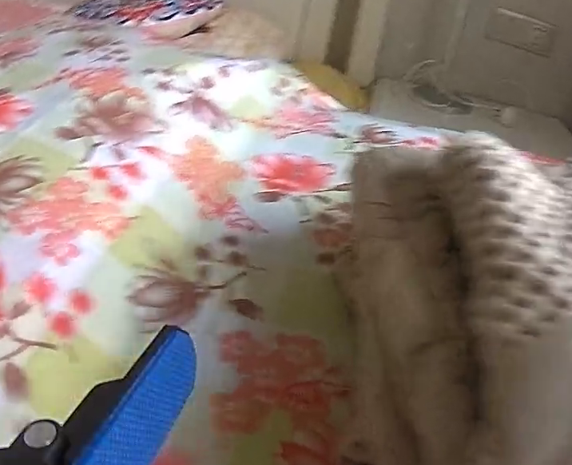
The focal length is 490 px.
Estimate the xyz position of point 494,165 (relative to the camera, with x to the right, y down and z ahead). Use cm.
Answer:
(9.6, -3.1, 21.4)

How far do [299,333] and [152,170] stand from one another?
16.6 centimetres

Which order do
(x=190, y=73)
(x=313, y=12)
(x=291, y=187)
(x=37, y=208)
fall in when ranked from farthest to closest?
(x=313, y=12)
(x=190, y=73)
(x=291, y=187)
(x=37, y=208)

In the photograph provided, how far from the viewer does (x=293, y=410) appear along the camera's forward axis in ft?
0.808

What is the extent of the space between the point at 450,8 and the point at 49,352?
1.162 meters

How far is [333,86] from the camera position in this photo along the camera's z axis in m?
1.074

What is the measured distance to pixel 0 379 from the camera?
0.206 m

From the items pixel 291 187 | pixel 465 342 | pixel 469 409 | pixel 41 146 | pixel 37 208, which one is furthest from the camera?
pixel 291 187

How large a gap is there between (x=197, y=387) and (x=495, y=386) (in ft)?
0.538

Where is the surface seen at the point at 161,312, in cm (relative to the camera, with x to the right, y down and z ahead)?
(-7.6, 4.8, 28.8)

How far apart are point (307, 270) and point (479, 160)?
0.153 m

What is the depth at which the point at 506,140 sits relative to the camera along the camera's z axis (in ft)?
3.143

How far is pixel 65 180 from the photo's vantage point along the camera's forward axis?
31.5 cm

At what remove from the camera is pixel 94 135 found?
14.11 inches

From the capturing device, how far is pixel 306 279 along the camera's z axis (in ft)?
1.086

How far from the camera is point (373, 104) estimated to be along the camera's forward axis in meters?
1.040

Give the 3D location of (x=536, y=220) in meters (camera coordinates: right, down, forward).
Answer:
(0.104, -0.004, 0.188)

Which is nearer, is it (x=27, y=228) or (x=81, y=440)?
(x=81, y=440)

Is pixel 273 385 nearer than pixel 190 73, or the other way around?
pixel 273 385

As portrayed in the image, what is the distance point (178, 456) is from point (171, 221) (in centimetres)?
17.3

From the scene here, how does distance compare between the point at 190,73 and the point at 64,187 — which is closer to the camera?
the point at 64,187

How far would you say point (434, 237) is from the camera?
232 mm

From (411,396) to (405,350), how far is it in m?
0.021
